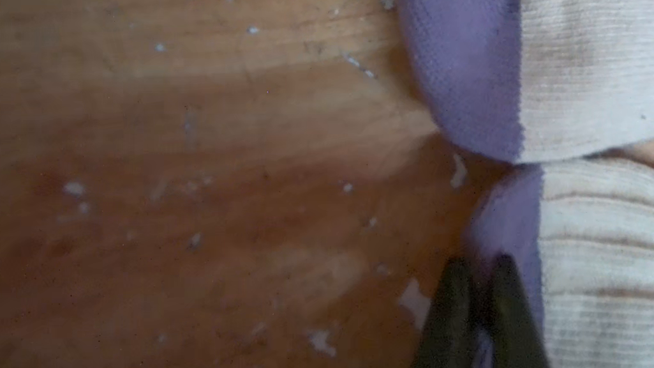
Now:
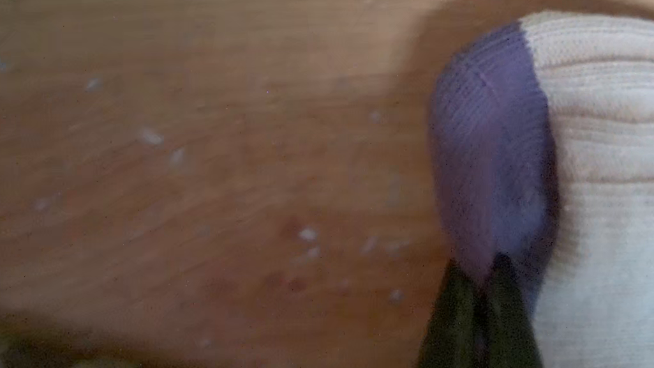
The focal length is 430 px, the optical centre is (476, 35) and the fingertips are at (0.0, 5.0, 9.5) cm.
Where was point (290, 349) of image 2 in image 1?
[56, 323]
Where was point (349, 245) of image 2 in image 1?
[133, 193]
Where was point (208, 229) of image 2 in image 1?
out of view
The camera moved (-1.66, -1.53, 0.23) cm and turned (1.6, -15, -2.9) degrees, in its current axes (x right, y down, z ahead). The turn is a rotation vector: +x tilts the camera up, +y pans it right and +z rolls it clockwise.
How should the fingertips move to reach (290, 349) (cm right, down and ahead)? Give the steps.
In image 1: (56, 323)
Lens distortion: small
Without the rotation = (56, 323) rotated by (-1.6, 15, 2.9) degrees = (219, 270)
Disparity in y = 270 - 349 = -79 px
Pixels from centre = 270 - 35 = 235 px
Depth = (focal length * move down - pixels from centre * move ahead) / disparity = (430 * (-1.53) - 235 * 0.23) / (-79) = (-657.9 - 54.05) / (-79) = -711.95 / (-79) = 9.0 cm
Right of the camera: about -3.9 cm
Down from the camera: about 6.2 cm
From the fingertips = (right, down, depth) - fingertips = (-3.9, 6.2, 9.0) - (0.0, 5.0, 9.5) = (-3.9, 1.2, -0.5) cm
Is that point where the fingertips would close? maybe
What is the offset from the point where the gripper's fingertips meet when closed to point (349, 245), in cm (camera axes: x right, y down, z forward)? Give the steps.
In image 1: (133, 193)
Lens distortion: small
Without the rotation = (133, 193) rotated by (-1.6, 15, 2.9) degrees = (280, 169)
Disparity in y = 169 - 245 = -76 px
Pixels from centre = 169 - 35 = 134 px
Depth = (focal length * move down - pixels from centre * move ahead) / disparity = (430 * (-1.53) - 134 * 0.23) / (-76) = (-657.9 - 30.82) / (-76) = -688.72 / (-76) = 9.1 cm
Right of the camera: about -2.7 cm
Down from the camera: about 4.1 cm
From the fingertips = (right, down, depth) - fingertips = (-2.7, 4.1, 9.1) - (0.0, 5.0, 9.5) = (-2.7, -0.9, -0.4) cm
Is that point where the fingertips would close? maybe
